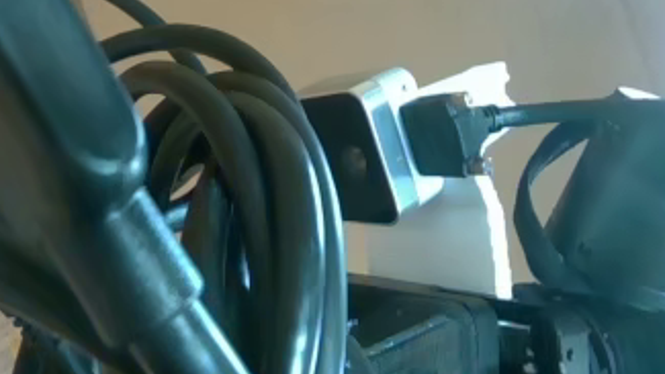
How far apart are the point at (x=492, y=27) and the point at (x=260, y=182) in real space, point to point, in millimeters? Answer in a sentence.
The distance separating the point at (x=492, y=27) and the point at (x=260, y=182) is roughly 802 millimeters.
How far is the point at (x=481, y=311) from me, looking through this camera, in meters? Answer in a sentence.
The distance between the lens and the point at (x=481, y=311) is 0.173 meters.
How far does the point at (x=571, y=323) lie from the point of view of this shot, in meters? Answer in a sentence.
The point at (x=571, y=323) is at a depth of 0.180 meters.
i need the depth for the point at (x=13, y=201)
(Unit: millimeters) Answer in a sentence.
In camera coordinates, the point at (x=13, y=201) has a depth of 66 millimeters.
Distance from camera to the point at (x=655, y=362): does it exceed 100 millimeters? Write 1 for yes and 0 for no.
1
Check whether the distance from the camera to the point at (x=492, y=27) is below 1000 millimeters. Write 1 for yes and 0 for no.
1
